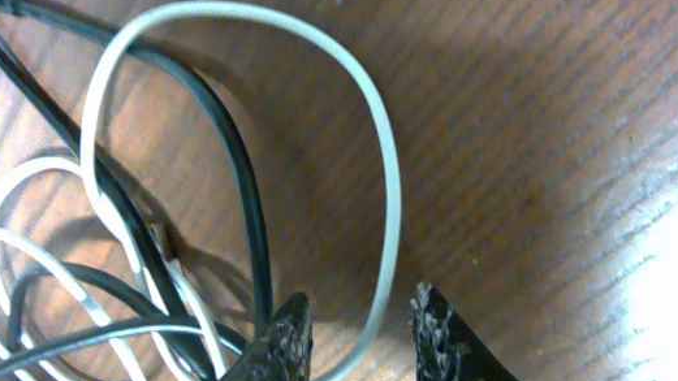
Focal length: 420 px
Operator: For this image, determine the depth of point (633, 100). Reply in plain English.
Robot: The z-distance from the camera to point (633, 100) is 0.072 m.
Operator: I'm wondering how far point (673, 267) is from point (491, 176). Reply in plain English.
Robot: A straight line from point (491, 176) to point (673, 267) would be 0.036 m long.
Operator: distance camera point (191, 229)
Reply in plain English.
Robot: Point (191, 229) lies at roughly 0.126 m from the camera.
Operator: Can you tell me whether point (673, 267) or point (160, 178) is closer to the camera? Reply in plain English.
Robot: Looking at point (673, 267) and point (160, 178), the camera sits closer to point (673, 267).
